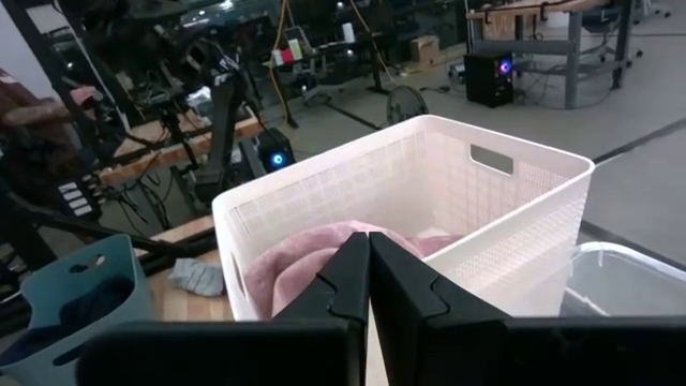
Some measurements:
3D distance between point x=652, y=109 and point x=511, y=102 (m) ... 1.08
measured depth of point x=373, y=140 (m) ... 0.55
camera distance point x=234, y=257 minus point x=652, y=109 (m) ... -2.21
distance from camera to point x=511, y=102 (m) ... 3.41
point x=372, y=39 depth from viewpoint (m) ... 4.60
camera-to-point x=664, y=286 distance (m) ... 0.31
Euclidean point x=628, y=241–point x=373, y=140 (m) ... 1.68
